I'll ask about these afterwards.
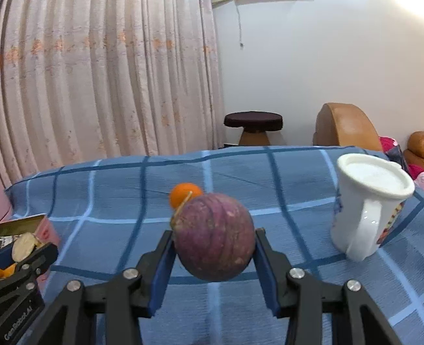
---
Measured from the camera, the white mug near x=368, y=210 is 13.5 centimetres away.
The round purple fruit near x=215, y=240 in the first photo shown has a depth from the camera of 9.0 centimetres.
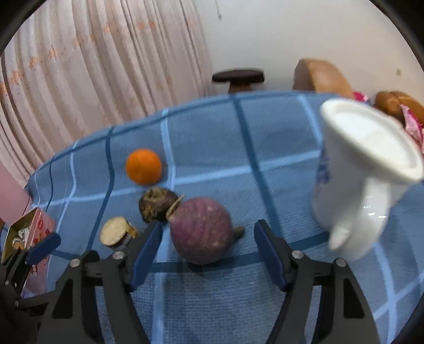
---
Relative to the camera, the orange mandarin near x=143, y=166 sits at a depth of 18.2 centimetres.
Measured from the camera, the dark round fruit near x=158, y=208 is 14.8 centimetres away.
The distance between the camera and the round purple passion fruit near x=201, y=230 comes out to 9.9 centimetres.
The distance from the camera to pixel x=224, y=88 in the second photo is 211.4 centimetres.
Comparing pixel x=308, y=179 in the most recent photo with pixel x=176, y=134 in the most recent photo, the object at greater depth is pixel x=176, y=134 in the most recent photo.
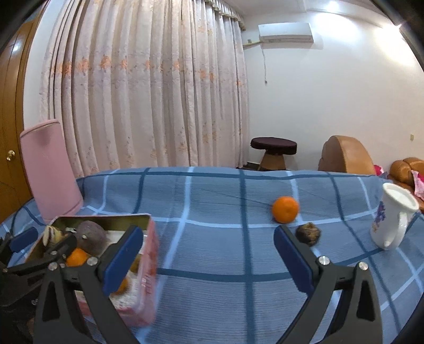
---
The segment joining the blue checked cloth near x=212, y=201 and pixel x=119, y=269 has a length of 24.0 centimetres.
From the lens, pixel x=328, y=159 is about 132.5 centimetres away.
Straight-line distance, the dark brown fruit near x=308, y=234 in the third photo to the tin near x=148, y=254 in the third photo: 21.5 centimetres.
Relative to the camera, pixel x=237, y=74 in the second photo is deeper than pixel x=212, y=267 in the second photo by 138.5 centimetres.
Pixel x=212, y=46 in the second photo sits 170.0 centimetres from the camera.
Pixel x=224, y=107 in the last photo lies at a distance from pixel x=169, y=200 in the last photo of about 187.3 centimetres.
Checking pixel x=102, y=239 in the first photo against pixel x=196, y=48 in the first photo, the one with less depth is pixel x=102, y=239 in the first photo.
